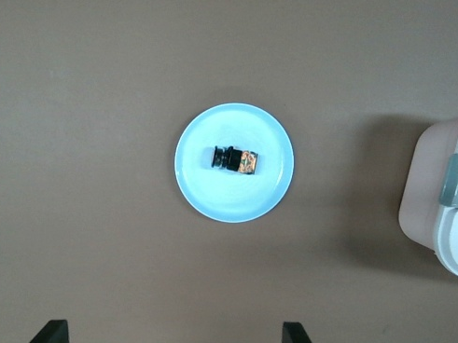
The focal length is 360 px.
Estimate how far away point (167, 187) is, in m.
0.588
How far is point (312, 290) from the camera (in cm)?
61.3
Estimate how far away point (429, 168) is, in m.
0.513
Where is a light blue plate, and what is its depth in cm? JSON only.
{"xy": [227, 196], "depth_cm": 58.7}
